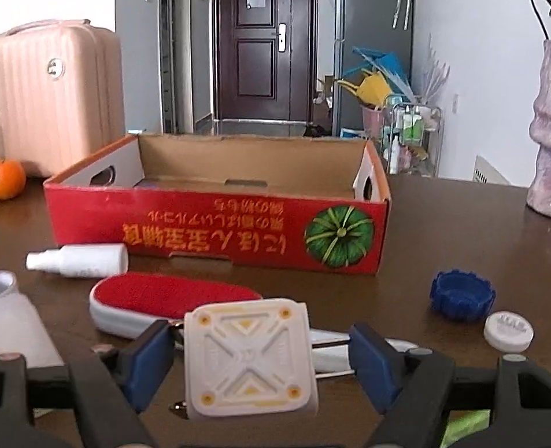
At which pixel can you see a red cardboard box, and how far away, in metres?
[226, 233], 0.372 metres

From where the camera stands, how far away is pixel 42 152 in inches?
22.62

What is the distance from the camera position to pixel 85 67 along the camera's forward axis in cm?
53.1

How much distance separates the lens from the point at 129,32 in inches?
107.48

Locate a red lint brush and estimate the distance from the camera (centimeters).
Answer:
[169,300], 28.2 centimeters

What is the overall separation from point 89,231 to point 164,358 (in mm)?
315

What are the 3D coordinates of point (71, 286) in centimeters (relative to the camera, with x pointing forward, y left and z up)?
(34.4, 17.7, -5.4)

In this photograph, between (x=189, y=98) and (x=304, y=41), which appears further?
(x=304, y=41)

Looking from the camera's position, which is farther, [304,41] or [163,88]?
[304,41]

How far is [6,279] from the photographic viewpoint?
30.6 cm

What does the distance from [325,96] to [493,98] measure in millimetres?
2816

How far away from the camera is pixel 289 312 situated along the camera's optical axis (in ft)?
0.431

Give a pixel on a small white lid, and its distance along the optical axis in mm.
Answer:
(510, 331), 279 mm

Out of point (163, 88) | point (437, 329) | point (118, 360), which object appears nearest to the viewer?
point (118, 360)

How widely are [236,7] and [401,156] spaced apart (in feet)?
10.895

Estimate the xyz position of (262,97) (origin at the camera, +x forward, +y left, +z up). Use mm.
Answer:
(4738, 146, 1429)

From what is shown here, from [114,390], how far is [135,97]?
10.598ft

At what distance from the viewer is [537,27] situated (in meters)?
0.923

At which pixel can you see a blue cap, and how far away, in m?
[461, 294], 0.313 m

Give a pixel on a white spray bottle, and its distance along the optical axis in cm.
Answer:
(79, 260), 34.6 cm

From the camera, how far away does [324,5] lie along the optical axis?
4.236 m

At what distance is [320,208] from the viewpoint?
35.0cm
